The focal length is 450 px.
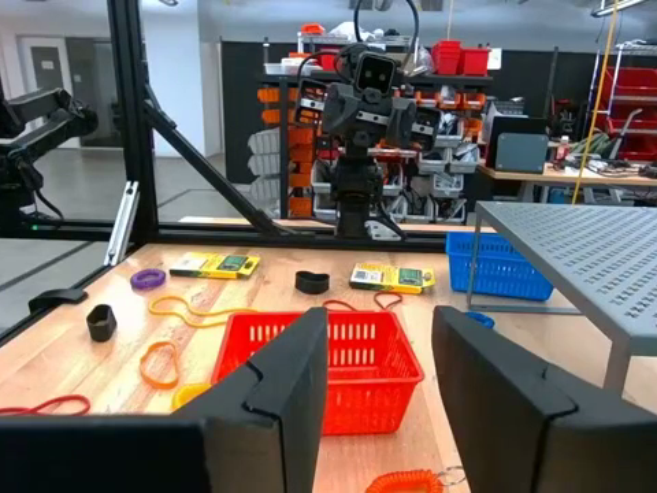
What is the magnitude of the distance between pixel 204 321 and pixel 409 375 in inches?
10.70

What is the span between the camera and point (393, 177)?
2.37 meters

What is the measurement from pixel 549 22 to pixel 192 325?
505.6cm

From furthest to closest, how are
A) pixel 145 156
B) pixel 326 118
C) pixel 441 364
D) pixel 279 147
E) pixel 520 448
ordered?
pixel 279 147, pixel 145 156, pixel 326 118, pixel 441 364, pixel 520 448

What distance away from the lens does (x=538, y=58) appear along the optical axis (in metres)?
4.38

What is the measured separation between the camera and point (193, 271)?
0.64 meters

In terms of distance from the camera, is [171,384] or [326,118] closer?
[171,384]

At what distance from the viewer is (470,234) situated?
684 mm

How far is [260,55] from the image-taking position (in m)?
4.07

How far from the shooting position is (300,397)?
0.07 meters

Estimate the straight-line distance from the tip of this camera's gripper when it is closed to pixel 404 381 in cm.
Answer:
23.0

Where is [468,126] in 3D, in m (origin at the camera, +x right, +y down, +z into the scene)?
(0.710, -0.606, 2.224)

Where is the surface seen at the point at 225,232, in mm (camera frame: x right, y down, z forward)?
(-187, -26, 804)

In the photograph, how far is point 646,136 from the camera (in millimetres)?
3259

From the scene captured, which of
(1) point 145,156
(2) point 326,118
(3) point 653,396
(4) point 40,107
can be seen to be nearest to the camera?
(3) point 653,396

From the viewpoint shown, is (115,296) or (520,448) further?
(115,296)

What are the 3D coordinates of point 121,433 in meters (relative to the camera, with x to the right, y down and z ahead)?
(-0.016, 0.015, 0.035)

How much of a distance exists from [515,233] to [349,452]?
23.7 centimetres

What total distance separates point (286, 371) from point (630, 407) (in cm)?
5.0

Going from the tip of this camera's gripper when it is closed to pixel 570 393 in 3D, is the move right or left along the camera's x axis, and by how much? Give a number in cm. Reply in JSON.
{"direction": "right", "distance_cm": 2.2}

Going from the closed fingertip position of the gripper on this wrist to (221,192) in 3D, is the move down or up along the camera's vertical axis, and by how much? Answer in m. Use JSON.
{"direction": "up", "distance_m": 0.110}

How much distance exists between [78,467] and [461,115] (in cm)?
237.8

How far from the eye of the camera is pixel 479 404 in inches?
3.04

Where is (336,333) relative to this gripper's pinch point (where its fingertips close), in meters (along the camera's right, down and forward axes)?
(-0.005, 0.063, 0.310)

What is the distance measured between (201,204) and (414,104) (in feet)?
12.24

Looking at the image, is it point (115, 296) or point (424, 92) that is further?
point (424, 92)

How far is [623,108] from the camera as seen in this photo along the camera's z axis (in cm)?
365.0
